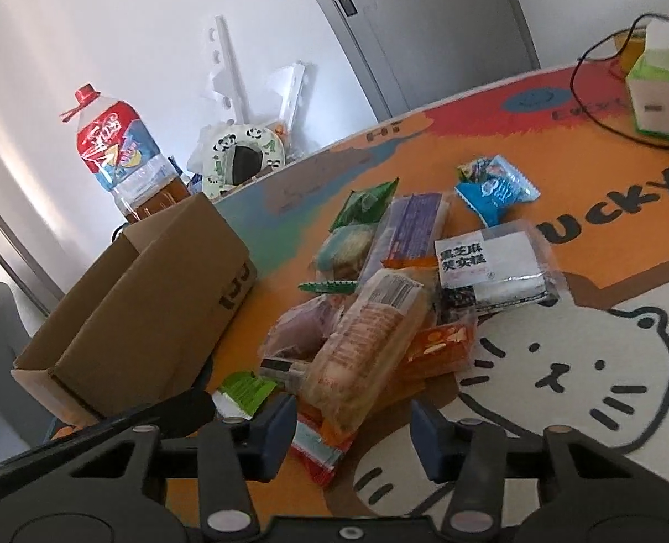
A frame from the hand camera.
Tell me the distance from the viewpoint to the point at (260,265).
Answer: around 40.8 cm
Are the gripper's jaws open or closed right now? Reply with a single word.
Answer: Open
Check whether the distance from the camera to the point at (643,167) is below 19 cm. Answer yes or no.
Answer: no
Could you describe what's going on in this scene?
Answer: A pile of packaged snacks lies on a colorful orange mat printed with a cartoon cat, with black gripper parts in the foreground. An open cardboard box sits to the left, and a big plastic bottle with a red cap stands behind it. A white wall and a grey door-like panel are in the background.
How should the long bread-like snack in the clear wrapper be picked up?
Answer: Gently, without squashing it
